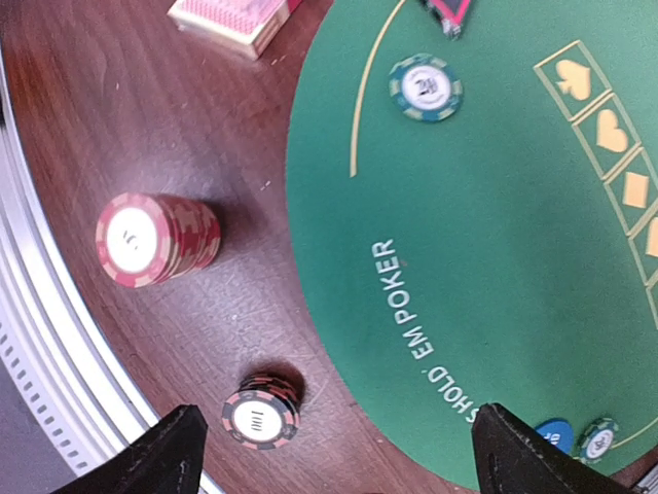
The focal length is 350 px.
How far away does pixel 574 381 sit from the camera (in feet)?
0.62

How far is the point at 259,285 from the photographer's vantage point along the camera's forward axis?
190 millimetres

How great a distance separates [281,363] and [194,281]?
0.225ft

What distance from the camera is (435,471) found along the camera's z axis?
0.631 feet

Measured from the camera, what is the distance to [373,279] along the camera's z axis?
18.7cm

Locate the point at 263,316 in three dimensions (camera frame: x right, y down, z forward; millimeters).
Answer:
(-39, 40, 190)

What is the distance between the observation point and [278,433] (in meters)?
0.17

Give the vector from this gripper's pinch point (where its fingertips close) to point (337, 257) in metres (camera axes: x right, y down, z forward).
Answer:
(0.000, -0.048, 0.094)

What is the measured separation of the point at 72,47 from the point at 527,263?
0.35m

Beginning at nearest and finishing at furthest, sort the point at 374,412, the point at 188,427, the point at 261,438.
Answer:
the point at 188,427
the point at 261,438
the point at 374,412

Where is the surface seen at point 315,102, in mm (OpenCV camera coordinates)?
(-10, -79, 182)

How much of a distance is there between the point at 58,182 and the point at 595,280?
372 mm

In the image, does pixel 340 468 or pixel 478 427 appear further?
pixel 340 468

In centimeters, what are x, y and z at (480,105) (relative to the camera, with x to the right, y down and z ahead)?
(8.6, -8.1, 18.1)

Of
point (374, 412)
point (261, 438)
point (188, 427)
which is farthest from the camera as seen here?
point (374, 412)

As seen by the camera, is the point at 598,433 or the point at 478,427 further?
the point at 598,433

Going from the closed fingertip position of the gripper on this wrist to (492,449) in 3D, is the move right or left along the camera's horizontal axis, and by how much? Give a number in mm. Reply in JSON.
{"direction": "right", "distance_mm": 45}

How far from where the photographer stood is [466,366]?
0.620ft

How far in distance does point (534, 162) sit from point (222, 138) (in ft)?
0.60

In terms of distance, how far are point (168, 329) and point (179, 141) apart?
0.11m

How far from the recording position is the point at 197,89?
185 mm

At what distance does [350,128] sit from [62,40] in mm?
242

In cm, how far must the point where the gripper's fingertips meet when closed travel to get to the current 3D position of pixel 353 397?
10.7

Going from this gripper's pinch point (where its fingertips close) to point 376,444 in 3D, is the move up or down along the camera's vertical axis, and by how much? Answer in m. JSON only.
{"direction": "down", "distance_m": 0.070}

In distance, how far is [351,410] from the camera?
0.19 meters

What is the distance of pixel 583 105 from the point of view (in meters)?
0.18
